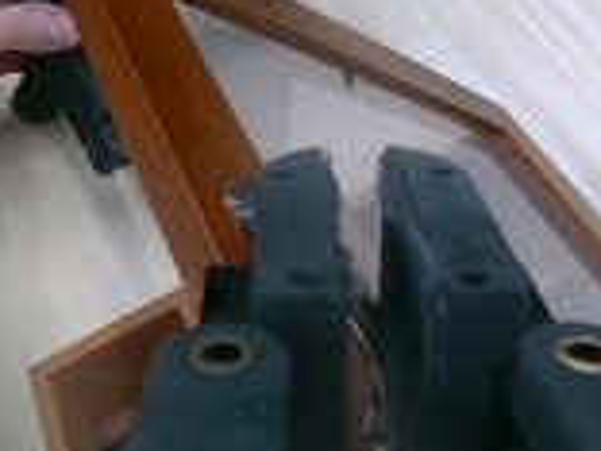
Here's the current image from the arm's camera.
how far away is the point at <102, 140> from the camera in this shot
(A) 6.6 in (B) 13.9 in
(B) 13.9 in
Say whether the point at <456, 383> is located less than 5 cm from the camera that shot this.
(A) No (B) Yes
(A) No
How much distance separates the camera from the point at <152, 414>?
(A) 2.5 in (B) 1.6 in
(A) 2.5 in
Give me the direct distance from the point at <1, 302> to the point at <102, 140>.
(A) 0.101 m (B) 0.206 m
(A) 0.101 m
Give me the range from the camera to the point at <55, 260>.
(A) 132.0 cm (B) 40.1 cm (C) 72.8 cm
(B) 40.1 cm
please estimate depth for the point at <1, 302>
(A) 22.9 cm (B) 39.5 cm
(B) 39.5 cm
